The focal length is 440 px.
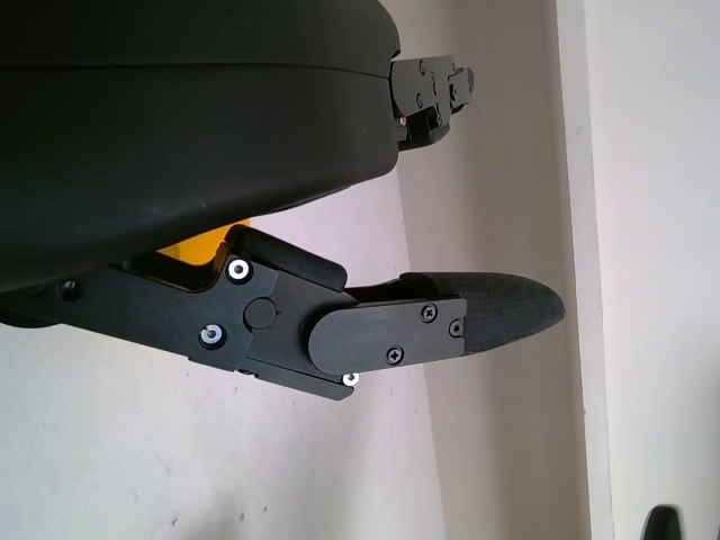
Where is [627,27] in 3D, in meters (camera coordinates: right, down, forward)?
(0.281, -0.251, 0.460)

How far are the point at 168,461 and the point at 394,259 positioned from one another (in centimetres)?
38.1

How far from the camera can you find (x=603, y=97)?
478mm

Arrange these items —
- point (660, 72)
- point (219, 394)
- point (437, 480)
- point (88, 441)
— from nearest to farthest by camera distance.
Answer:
point (88, 441), point (219, 394), point (660, 72), point (437, 480)

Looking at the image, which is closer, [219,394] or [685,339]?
[219,394]

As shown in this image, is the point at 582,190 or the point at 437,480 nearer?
the point at 582,190

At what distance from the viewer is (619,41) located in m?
0.464

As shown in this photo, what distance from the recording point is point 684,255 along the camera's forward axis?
0.495 meters

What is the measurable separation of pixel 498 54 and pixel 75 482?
539mm

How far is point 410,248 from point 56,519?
48.5cm

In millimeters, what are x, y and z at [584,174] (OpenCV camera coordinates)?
(247, -100, 483)

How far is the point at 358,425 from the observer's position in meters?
0.410

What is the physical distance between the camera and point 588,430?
535mm

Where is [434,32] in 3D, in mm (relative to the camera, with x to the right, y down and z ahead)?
(89, -278, 521)

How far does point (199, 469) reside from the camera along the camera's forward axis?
0.233 meters

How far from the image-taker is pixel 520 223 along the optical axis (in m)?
0.535

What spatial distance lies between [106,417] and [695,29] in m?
0.605

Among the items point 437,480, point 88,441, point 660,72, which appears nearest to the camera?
point 88,441

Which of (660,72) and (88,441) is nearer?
(88,441)

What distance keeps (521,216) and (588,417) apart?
0.258m

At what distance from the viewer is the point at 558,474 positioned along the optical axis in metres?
0.579

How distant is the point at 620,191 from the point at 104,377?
1.719 feet

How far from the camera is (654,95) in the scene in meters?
0.469
